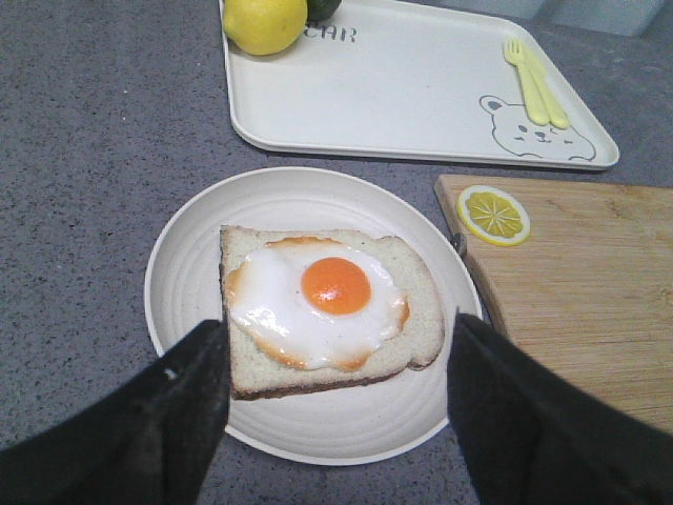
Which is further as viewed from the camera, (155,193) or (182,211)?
(155,193)

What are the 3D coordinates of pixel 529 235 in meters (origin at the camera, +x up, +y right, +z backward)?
(-0.005, 0.146, -0.392)

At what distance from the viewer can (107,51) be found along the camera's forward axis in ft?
1.434

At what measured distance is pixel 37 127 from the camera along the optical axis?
36.3 centimetres

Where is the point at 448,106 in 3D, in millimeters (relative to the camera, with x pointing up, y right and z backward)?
(120, 109, -508)

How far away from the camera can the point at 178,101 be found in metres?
0.417

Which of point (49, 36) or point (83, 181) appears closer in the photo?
point (83, 181)

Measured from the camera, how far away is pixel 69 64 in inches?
16.31

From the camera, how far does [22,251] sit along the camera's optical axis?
299 millimetres

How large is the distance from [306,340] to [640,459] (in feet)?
0.737

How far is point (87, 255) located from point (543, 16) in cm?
67.5

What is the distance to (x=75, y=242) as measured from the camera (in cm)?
31.1

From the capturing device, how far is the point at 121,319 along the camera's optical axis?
28.7 cm

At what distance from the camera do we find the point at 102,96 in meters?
0.400

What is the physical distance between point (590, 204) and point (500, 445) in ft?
1.310

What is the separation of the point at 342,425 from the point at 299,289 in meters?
0.077

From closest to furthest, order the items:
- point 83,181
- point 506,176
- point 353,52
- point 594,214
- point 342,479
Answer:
point 342,479 → point 83,181 → point 594,214 → point 506,176 → point 353,52

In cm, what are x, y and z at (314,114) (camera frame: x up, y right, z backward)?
(10.0, -1.9, -44.8)

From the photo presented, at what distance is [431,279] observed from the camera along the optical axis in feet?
1.098

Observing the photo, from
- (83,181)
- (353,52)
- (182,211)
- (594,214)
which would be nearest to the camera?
(182,211)

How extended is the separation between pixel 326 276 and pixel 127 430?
0.234 meters

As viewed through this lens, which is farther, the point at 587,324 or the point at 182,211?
the point at 587,324

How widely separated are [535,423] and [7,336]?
0.276m
